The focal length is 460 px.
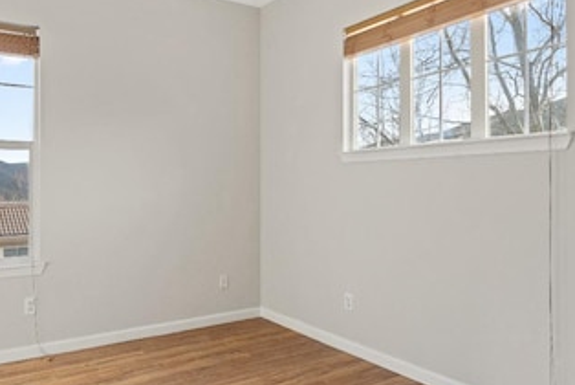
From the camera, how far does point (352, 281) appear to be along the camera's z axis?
3.43 m

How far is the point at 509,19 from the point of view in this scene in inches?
106

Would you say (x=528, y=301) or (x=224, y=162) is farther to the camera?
(x=224, y=162)

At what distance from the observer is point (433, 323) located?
2.92 metres

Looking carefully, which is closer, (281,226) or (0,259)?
(0,259)

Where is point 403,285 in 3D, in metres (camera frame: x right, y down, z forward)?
(0.70, 0.59, 3.09)

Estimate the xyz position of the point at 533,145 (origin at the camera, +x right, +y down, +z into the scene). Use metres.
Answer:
(1.16, -0.22, 2.49)

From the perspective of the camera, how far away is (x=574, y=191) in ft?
7.75

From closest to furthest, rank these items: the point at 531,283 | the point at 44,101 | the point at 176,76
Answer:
the point at 531,283 < the point at 44,101 < the point at 176,76

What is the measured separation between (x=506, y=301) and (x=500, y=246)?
0.28 metres

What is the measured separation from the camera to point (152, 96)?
141 inches

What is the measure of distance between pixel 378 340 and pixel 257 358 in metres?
0.83

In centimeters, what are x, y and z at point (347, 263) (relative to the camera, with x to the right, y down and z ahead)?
(40, 52, 347)

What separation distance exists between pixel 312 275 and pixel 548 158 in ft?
6.14

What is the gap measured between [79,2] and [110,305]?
7.38 ft

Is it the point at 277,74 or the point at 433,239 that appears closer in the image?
the point at 433,239

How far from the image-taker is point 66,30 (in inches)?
124

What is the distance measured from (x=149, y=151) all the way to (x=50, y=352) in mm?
1662

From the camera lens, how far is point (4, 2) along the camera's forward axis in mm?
2883

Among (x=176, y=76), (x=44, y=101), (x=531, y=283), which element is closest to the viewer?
(x=531, y=283)

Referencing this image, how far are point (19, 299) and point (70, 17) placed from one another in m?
2.03

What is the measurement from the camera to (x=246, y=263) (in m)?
4.17

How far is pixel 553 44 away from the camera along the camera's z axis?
8.16ft
